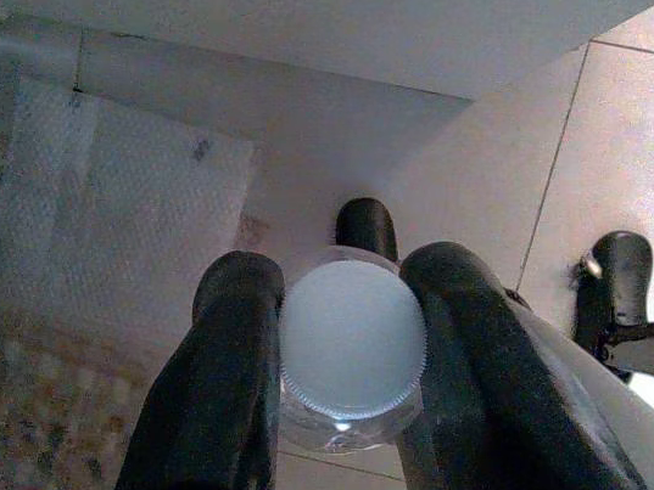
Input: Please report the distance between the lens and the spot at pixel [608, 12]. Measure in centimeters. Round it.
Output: Its depth is about 27 cm.
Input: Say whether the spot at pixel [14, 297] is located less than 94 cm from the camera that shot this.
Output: Yes
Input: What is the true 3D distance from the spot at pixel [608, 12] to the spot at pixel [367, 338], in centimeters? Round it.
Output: Close to 27 cm.
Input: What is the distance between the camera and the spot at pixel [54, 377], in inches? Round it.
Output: 26 in.
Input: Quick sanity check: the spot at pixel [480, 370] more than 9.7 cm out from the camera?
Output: No
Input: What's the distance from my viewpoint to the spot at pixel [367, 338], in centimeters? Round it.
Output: The spot at pixel [367, 338] sits about 9 cm away.
